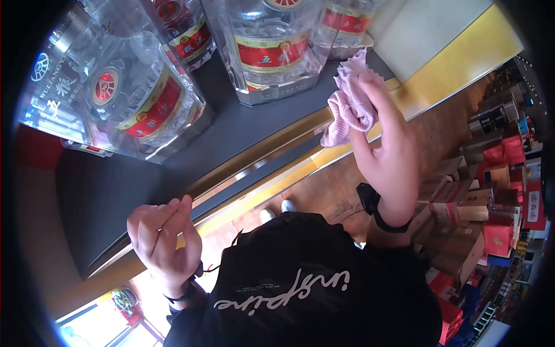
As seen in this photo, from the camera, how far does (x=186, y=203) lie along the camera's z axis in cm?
17.7

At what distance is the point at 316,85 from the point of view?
212 millimetres

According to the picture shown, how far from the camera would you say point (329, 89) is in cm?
21.1

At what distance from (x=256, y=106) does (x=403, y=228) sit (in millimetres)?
295

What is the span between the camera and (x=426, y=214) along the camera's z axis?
1.212m

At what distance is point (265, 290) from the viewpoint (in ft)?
0.749

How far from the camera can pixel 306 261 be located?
265 millimetres

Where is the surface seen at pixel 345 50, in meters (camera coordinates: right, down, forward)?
(0.086, -0.173, 0.196)

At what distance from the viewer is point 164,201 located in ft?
0.593

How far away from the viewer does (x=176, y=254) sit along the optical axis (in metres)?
0.160

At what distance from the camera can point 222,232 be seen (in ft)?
4.659

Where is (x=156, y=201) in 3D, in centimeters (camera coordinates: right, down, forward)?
(-16.0, 3.5, 17.9)

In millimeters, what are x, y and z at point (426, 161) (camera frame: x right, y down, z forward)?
(1773, -156, 1700)

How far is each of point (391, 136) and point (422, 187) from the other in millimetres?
2366
